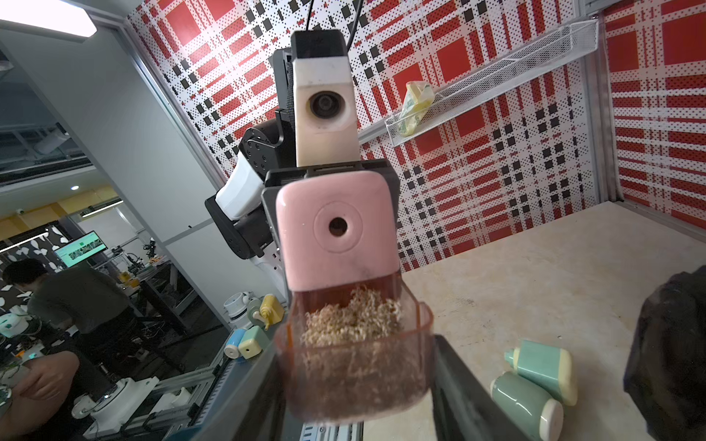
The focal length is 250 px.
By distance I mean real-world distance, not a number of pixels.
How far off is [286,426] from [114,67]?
3.263 ft

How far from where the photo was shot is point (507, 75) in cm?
59.7

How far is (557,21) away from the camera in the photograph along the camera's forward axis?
576 millimetres

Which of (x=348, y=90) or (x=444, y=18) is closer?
(x=348, y=90)

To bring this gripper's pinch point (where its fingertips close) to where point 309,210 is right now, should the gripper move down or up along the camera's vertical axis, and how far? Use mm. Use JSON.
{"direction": "up", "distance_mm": 53}

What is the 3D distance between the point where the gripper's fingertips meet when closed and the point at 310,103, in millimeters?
125

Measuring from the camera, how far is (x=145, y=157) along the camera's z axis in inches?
30.73

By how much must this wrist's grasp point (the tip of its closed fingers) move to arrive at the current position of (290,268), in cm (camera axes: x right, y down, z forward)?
(-2.9, -3.0, 1.3)

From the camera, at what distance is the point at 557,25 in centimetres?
57.9

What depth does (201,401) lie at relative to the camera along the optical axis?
64.3cm

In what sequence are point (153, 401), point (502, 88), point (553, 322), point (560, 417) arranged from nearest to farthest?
point (560, 417) → point (553, 322) → point (502, 88) → point (153, 401)

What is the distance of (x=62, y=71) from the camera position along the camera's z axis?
0.698m

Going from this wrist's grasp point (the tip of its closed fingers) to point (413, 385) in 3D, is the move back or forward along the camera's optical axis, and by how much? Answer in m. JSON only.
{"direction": "back", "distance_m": 0.023}

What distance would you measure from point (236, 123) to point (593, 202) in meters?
1.068

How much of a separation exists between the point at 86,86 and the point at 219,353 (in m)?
0.842

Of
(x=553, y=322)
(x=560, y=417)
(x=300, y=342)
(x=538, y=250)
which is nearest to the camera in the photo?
(x=300, y=342)

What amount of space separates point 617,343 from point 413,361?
0.546 metres

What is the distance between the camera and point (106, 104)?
2.377 ft

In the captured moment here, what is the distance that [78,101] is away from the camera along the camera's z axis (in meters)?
0.728

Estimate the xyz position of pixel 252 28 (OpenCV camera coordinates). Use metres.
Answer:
(-0.265, -0.448, 0.631)

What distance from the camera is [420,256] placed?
849 mm

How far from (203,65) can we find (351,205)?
31.25 inches

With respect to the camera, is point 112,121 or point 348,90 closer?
point 348,90

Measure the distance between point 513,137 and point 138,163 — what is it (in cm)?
113.6

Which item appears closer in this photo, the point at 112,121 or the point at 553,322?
the point at 553,322

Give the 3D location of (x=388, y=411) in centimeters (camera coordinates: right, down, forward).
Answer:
(1.0, 5.3, 7.2)

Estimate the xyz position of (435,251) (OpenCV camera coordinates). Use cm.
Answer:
(27.2, 10.8, 83.5)
